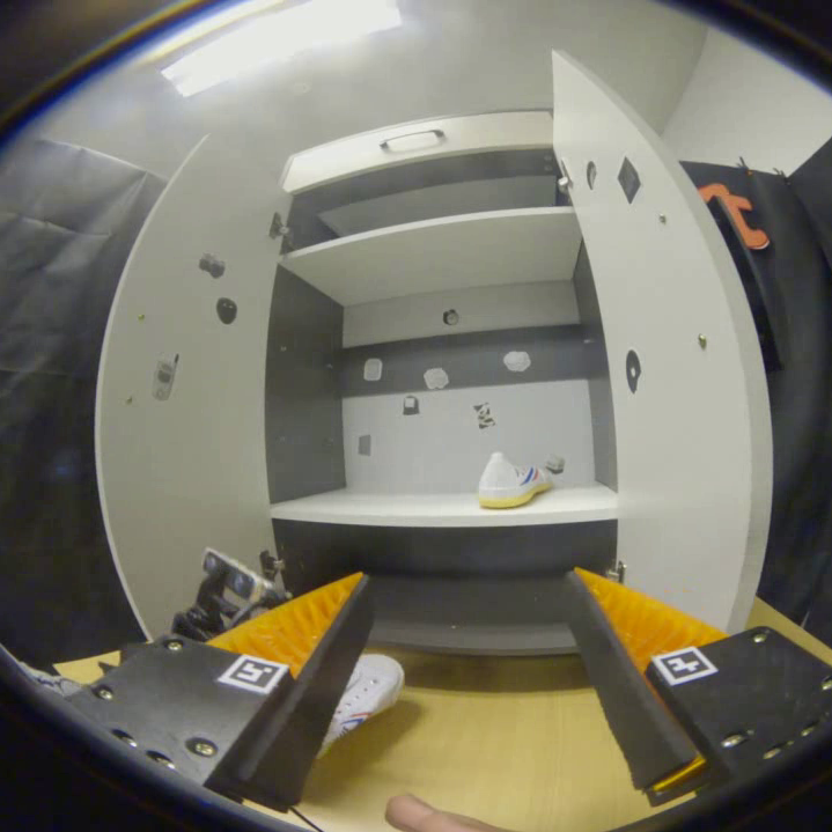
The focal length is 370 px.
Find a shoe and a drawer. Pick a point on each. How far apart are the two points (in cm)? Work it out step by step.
Shoe: at (509, 487), depth ≈ 44.2 cm
Drawer: at (381, 148), depth ≈ 46.2 cm
Offset across the image ≈ 66.5 cm
Depth offset = 46.2 − 44.2 = 2.0 cm
Straight-line distance = √(offset across the image² + depth offset²) = √(66.5² + 2.0²) = 66.5 cm
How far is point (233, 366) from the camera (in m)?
0.403
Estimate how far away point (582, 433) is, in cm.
67.4
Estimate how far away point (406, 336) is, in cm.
72.9
